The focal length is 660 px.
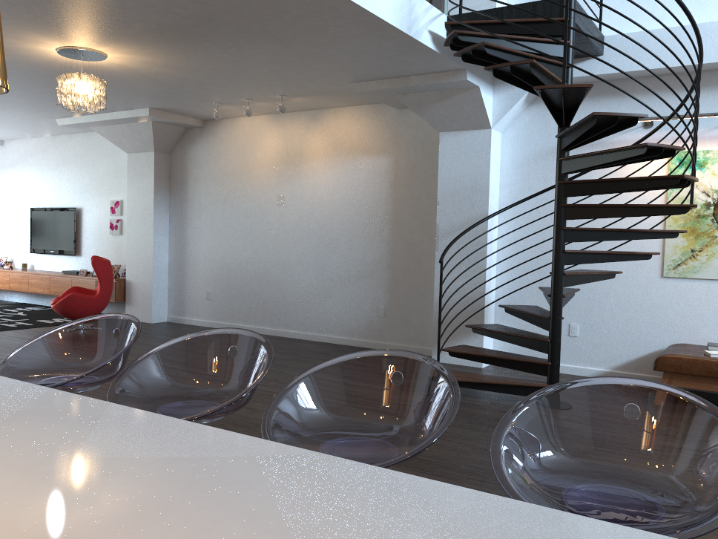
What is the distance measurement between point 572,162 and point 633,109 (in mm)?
1747

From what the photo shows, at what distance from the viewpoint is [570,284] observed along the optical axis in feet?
18.2

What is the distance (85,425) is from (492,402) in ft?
14.3

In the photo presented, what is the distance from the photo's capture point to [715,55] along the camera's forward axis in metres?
5.84

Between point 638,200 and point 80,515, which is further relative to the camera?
point 638,200

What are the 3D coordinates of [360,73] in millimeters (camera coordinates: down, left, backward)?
(-1955, -11, -6587)

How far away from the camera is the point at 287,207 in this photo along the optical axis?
878cm

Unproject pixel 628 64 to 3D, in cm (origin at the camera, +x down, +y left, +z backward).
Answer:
(-193, -254, -622)

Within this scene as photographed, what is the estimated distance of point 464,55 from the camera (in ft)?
16.6

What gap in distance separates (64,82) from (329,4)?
278cm

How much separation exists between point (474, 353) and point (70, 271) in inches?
304

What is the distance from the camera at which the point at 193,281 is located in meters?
9.73

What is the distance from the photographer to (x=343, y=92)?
24.4ft

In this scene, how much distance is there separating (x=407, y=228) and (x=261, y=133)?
2.62 m

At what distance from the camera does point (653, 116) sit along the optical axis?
6145mm

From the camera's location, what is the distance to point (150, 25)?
5239 millimetres

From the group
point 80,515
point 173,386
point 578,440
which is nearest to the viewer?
point 80,515

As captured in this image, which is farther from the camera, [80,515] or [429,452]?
[429,452]

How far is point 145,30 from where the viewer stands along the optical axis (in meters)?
5.36

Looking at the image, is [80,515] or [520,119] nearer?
[80,515]

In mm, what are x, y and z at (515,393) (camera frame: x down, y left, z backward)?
(1042, -1310, -5522)

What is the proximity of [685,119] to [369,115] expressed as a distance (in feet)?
11.5

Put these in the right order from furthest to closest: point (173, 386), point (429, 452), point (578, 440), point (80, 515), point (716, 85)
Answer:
point (716, 85)
point (429, 452)
point (173, 386)
point (578, 440)
point (80, 515)
